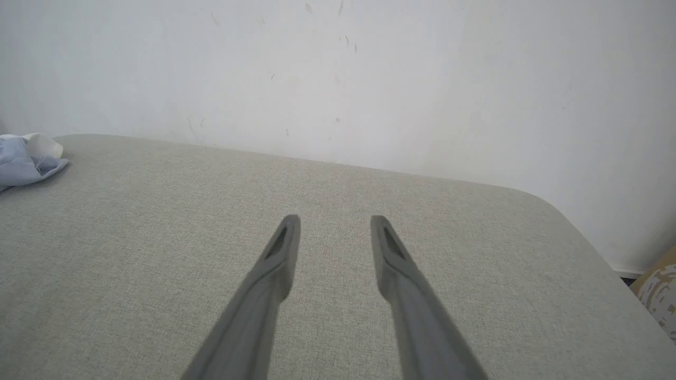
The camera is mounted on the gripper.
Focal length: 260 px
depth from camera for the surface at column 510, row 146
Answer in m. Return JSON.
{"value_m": 0.581}
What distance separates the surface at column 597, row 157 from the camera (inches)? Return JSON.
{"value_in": 21.8}
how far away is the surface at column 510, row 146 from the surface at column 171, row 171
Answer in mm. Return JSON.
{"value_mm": 683}
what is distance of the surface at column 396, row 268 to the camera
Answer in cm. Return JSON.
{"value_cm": 8.2}
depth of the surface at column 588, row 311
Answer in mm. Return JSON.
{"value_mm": 272}
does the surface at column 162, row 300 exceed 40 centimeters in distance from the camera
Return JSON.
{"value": false}
